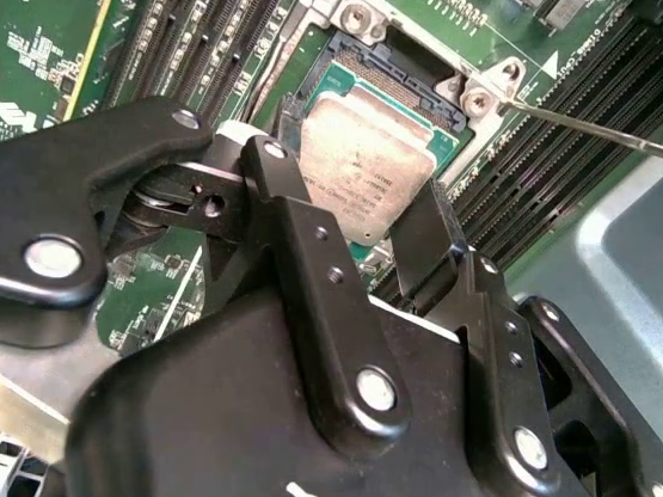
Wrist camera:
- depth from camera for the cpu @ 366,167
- 14.9 cm
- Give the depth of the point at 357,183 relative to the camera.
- 15.2 cm
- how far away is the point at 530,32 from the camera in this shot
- 14.3 cm
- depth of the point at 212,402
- 6.0 cm
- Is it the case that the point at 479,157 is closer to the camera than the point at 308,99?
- no
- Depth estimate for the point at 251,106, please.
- 15.2 cm
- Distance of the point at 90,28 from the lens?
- 13.8 cm
